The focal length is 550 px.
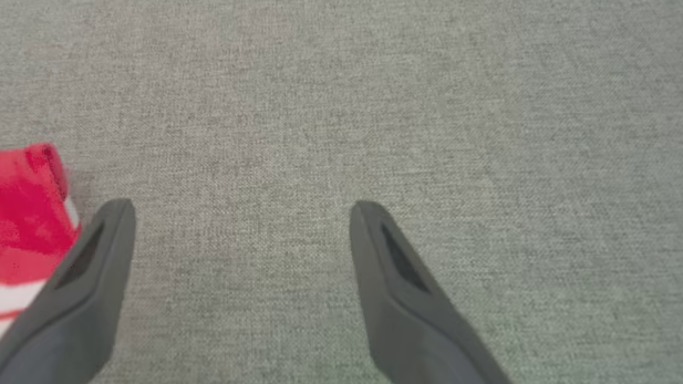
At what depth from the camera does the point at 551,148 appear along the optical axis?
7.34 inches

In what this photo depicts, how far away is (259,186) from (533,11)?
13.1 cm

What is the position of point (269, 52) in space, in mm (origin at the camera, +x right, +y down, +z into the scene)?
(-27, -53, 208)

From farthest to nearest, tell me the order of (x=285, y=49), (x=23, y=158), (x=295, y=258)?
(x=285, y=49), (x=295, y=258), (x=23, y=158)

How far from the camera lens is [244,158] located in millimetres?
180

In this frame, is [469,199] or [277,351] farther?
[469,199]

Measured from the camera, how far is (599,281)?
0.538ft

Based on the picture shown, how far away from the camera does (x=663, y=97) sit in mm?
200

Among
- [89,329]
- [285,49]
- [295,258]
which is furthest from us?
[285,49]

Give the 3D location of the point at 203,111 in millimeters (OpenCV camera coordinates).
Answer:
(-49, -28, 190)

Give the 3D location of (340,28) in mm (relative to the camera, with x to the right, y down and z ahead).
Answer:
(0, -65, 217)

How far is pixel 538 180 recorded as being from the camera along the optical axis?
18.0cm

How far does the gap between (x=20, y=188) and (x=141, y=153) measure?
0.051 m

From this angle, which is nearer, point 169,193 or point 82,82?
point 169,193

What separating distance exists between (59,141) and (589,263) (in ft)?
0.557

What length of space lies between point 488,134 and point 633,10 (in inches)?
3.58

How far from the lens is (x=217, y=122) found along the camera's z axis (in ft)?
0.618

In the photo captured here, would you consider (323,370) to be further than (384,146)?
No

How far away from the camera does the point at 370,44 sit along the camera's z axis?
0.694 ft

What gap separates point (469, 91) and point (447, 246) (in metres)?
0.061

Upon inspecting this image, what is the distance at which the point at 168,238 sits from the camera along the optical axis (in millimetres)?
164

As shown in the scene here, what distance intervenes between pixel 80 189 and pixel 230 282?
2.42 inches

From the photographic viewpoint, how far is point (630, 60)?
21.0cm
